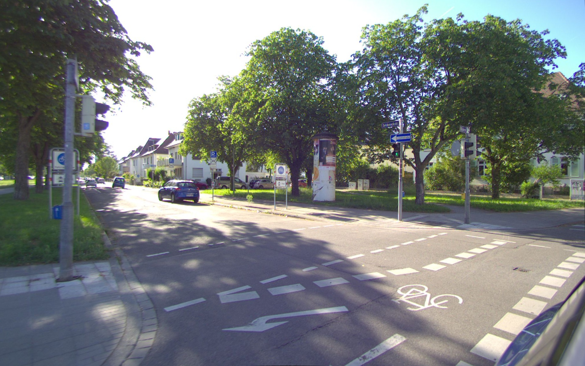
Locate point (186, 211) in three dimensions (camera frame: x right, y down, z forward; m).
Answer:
(-4.58, 1.39, 13.56)

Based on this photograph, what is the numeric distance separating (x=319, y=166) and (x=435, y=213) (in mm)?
7074

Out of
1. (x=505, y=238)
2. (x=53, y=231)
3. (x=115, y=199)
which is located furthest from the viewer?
(x=115, y=199)

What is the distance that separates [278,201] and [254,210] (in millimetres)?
3923

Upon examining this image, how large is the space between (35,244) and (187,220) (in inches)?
201

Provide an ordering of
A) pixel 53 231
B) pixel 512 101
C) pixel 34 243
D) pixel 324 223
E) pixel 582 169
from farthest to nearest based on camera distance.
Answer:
pixel 582 169 → pixel 512 101 → pixel 324 223 → pixel 53 231 → pixel 34 243

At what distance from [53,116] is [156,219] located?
48.8 ft

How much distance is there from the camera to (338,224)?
10005 millimetres

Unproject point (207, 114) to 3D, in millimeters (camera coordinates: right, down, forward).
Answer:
(-7548, -5773, 28123)

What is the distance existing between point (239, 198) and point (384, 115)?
11022 mm

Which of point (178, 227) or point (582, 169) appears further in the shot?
point (582, 169)

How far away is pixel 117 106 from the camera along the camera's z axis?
19.9m

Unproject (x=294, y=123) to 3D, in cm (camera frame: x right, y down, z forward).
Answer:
(44, -377, 2128)

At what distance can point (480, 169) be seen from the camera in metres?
33.1

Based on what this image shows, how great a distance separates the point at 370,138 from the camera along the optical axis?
21496mm

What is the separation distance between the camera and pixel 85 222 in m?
9.30

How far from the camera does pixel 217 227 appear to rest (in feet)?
30.4

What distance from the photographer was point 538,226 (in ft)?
33.0

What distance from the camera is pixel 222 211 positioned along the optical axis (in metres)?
13.7

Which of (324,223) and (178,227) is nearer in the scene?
(178,227)

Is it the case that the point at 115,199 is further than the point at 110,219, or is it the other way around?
the point at 115,199

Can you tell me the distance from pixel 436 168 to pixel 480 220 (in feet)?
81.0

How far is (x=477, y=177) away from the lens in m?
33.8
